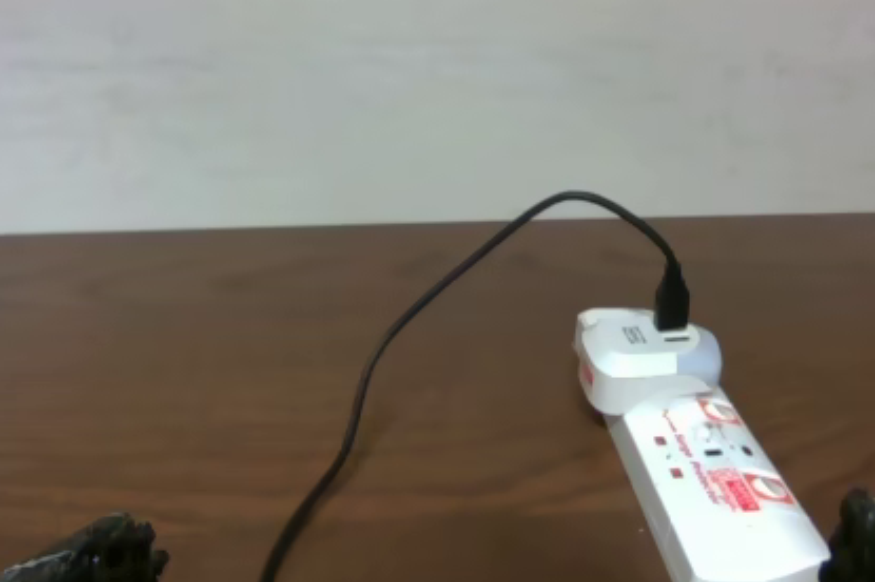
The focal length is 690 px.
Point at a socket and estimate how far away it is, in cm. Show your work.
Pixel: (709, 490)
Edge pixels: (652, 530), (780, 476)
Apparent size = √((780 - 652)² + (530 - 476)²) = 139 px
Actual size ≈ 6.5 cm
Depth = focal length × actual size / apparent size = 690 × 6.5 / 139 = 32.3 cm
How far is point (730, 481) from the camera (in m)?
0.31
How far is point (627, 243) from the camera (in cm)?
59.6
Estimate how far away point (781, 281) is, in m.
0.54
